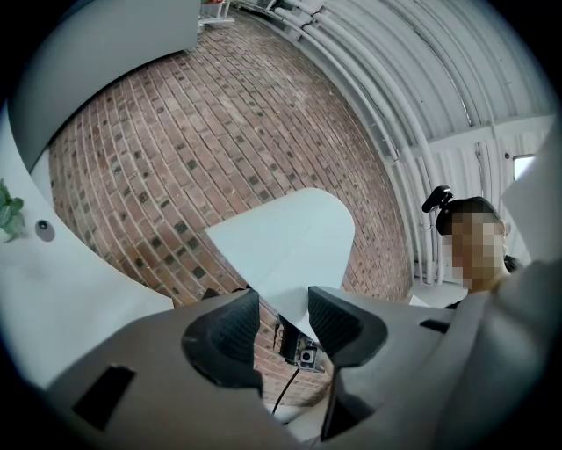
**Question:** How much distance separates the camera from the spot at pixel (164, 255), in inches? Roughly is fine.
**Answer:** About 16 in.

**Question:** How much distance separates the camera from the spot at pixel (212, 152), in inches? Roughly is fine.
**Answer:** About 20 in.

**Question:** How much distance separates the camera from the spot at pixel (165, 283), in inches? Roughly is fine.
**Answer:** About 16 in.

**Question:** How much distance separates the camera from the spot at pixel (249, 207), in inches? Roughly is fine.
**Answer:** About 22 in.

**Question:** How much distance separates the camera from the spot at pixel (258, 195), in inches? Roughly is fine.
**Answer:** About 23 in.

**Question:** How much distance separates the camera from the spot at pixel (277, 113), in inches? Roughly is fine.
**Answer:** About 25 in.

